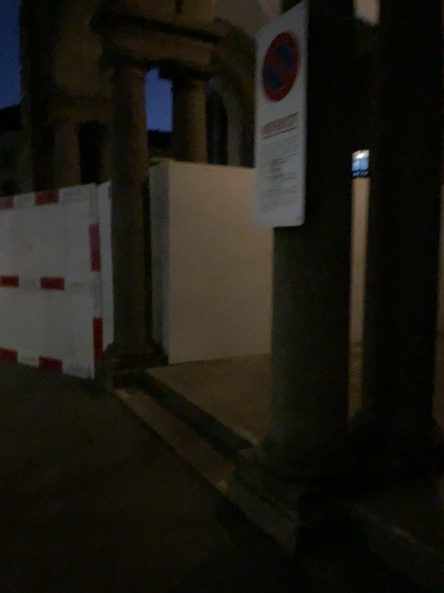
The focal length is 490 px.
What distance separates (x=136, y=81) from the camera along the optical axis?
497 cm

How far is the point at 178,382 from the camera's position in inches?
185

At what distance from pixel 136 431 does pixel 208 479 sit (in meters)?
1.00

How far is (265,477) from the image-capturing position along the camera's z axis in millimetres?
2584

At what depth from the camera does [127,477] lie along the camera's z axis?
3135 mm

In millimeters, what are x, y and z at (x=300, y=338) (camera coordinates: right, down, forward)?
(396, 240, 2455)

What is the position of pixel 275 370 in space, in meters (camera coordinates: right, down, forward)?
(0.28, 0.42, 2.58)

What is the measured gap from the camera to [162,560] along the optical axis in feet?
7.56

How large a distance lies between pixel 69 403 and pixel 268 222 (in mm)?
3001

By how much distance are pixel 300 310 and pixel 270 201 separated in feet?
1.85

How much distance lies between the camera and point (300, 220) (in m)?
2.38

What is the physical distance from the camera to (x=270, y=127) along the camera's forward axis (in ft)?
8.15

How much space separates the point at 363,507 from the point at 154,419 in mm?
2098

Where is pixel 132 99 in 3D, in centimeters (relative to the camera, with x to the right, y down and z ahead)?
(-89, -190, 493)

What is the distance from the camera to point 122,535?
2.52 m

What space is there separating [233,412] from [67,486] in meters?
1.31

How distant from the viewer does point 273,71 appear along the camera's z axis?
243cm

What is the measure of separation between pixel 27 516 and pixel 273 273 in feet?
6.18
